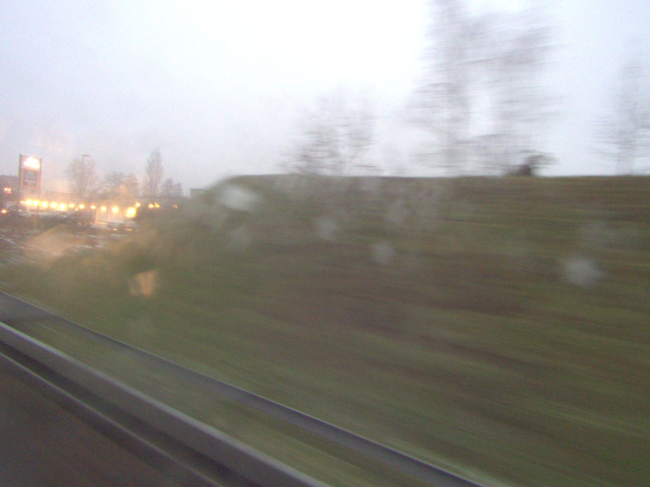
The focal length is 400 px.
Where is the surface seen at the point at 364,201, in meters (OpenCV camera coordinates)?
(0.84, -0.85, 8.52)

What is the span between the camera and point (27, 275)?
11701mm

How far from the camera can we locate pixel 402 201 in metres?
8.22

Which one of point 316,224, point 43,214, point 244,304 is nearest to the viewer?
point 244,304

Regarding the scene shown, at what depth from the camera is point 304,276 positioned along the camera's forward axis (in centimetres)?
695

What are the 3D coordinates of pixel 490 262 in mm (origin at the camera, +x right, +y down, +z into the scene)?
(2508, 275, 5993)

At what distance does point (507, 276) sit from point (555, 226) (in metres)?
1.51

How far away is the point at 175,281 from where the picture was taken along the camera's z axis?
8.11 meters

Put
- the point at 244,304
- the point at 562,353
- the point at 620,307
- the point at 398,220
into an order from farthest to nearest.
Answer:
the point at 398,220 > the point at 244,304 > the point at 620,307 > the point at 562,353

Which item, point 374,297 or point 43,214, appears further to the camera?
point 43,214

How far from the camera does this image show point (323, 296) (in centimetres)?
644

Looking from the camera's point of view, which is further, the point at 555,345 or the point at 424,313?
the point at 424,313

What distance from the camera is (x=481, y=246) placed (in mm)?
6343

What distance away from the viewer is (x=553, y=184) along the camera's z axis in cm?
736

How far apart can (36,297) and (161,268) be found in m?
2.97

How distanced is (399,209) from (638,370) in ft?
15.3

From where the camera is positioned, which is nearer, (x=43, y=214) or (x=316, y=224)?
(x=316, y=224)

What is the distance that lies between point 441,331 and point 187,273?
539cm

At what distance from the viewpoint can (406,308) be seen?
18.6 ft

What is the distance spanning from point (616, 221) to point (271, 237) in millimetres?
6136

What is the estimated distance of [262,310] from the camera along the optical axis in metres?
6.55

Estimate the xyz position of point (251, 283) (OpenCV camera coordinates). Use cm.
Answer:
(-132, 70, 725)

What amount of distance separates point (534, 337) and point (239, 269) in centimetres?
517
